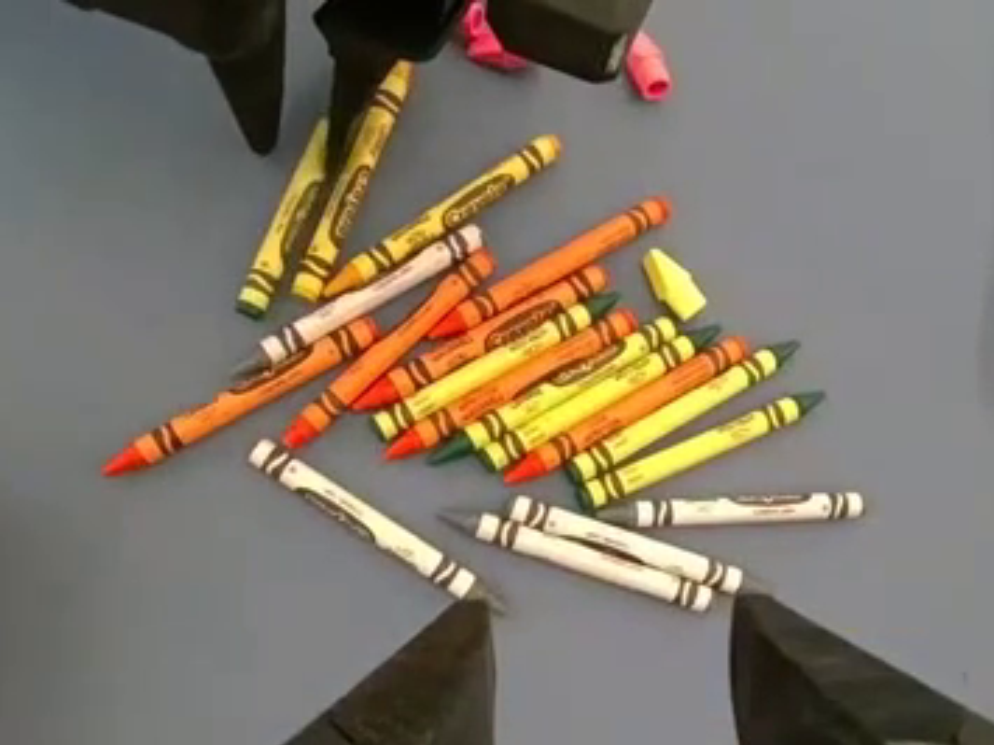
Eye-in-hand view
Approaching the yellow crayon at (298, 200): gripper up or down in frame?
up

Would the yellow crayon at (298, 200) need to move right or left in this photo to end up aligned with the gripper?
right

